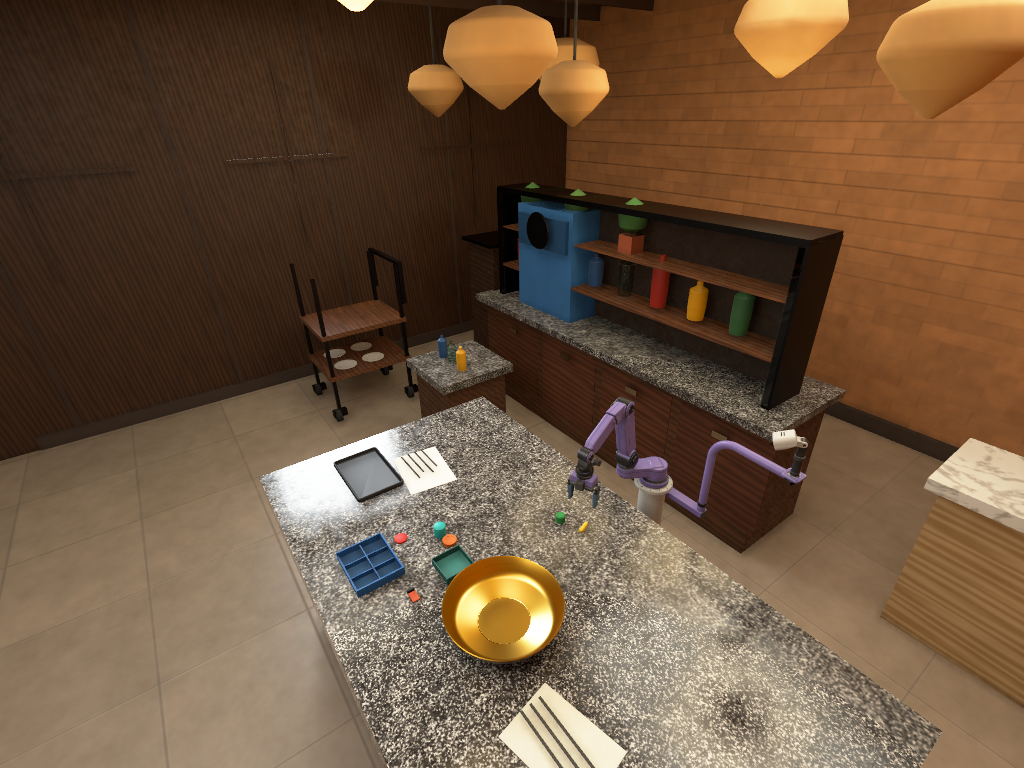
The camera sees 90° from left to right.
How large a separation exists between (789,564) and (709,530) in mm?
477

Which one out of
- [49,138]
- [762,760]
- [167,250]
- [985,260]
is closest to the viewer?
[762,760]

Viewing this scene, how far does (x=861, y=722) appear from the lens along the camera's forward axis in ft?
4.620

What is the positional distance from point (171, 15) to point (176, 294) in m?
2.099

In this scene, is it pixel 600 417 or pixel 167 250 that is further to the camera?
pixel 167 250

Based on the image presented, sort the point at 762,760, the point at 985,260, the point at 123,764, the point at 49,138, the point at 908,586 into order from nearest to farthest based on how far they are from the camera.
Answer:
the point at 762,760 → the point at 123,764 → the point at 908,586 → the point at 985,260 → the point at 49,138

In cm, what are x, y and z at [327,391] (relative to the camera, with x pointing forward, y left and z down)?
(511.8, 184.1, 7.5)

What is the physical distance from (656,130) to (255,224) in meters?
3.973

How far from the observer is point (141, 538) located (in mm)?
3390

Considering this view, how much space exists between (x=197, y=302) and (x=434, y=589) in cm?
402.4

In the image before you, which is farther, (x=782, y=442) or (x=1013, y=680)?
(x=1013, y=680)

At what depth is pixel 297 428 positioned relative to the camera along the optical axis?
4530 millimetres

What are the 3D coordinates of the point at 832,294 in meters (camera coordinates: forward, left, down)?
(4.271, -2.669, -0.745)

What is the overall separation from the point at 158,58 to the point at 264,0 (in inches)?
37.07

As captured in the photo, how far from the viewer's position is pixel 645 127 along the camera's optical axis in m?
5.272

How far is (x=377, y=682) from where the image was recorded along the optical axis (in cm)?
153.5

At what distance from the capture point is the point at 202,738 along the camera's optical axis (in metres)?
2.295

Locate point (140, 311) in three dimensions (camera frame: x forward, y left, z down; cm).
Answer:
(436.6, 316.2, -61.7)

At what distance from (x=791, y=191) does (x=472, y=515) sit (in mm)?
3946

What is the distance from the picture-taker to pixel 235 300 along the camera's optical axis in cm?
476.2

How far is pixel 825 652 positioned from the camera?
1.589 metres

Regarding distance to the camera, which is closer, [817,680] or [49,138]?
[817,680]

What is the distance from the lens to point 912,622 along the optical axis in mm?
2630
